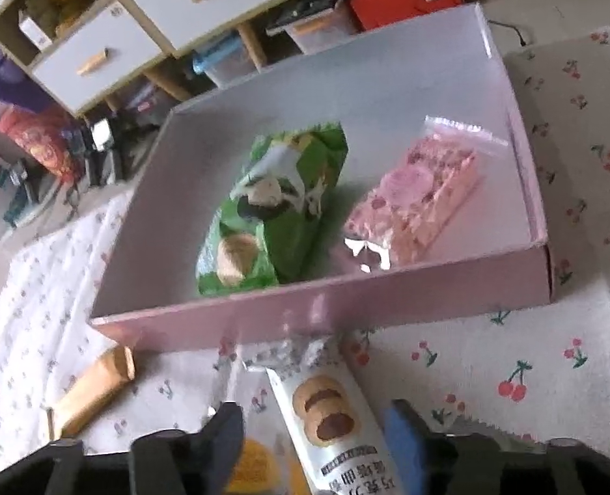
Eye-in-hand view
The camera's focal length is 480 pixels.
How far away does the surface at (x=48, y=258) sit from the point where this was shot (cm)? Roughly 47.1 cm
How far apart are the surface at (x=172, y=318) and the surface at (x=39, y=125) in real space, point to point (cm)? Roughly 137.7 cm
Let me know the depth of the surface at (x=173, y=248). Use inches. Roughly 13.3 in
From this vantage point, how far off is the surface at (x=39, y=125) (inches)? Roughly 51.7 in
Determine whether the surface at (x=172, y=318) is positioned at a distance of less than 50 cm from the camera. Yes
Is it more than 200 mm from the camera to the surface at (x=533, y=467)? No
